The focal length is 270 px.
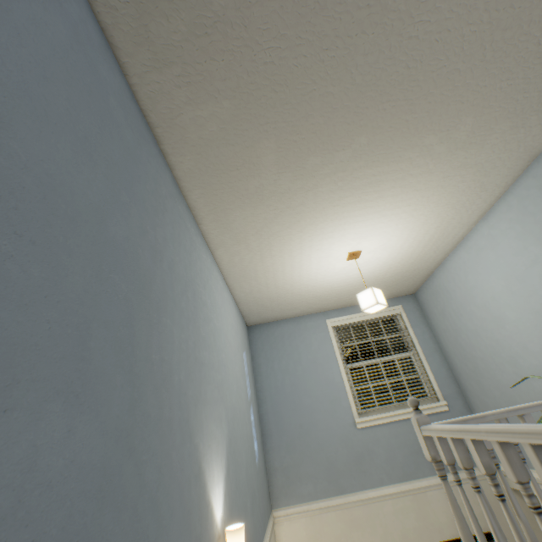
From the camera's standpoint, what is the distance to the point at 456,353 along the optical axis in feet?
12.7

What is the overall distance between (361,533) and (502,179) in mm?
4183

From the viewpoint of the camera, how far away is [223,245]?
258 cm

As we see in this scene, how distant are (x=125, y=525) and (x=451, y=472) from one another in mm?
1316

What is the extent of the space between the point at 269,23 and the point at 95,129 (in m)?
0.93

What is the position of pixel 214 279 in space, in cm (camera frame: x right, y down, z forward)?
(-53, 8, 257)

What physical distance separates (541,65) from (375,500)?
4453 millimetres

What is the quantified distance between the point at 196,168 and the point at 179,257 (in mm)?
630

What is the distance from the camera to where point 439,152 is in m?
2.06

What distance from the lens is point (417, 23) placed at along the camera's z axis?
133 centimetres

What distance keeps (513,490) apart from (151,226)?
5.01 meters

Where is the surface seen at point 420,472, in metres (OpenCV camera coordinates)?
(1.92, 2.58, 3.48)

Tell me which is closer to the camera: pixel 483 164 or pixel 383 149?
pixel 383 149

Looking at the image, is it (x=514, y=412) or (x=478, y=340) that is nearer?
(x=514, y=412)

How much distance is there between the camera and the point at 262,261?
2.94 meters

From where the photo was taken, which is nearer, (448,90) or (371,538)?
(448,90)

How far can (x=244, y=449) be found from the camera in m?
2.43

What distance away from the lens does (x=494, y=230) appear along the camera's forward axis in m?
2.84

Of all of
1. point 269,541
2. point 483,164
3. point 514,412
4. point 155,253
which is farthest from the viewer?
point 269,541

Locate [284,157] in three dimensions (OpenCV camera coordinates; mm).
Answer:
(90, -778, 1865)

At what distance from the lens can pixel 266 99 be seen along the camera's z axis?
1517 millimetres

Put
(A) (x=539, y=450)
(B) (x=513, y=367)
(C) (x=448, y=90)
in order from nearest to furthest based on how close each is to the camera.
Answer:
1. (A) (x=539, y=450)
2. (C) (x=448, y=90)
3. (B) (x=513, y=367)

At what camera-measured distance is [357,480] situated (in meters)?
3.49
